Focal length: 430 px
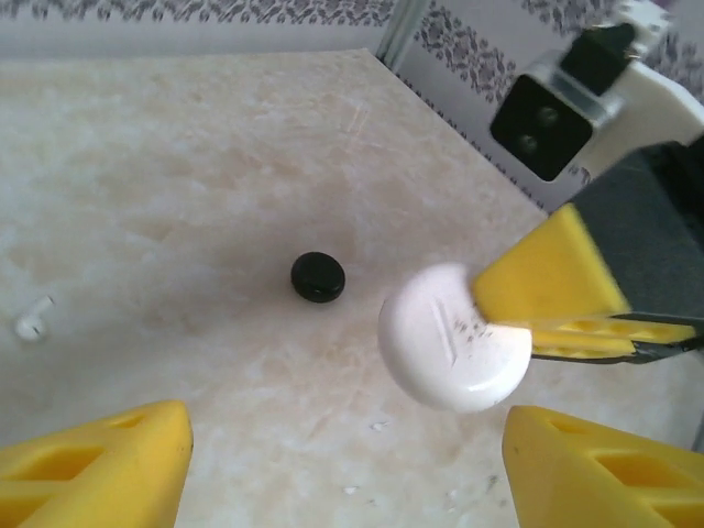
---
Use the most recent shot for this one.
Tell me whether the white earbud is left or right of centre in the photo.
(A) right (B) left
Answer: (B)
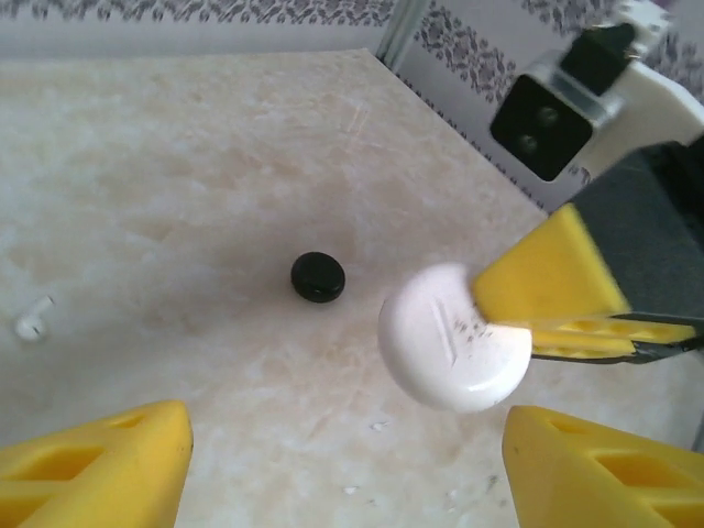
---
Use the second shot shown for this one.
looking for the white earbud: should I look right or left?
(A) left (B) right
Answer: (A)
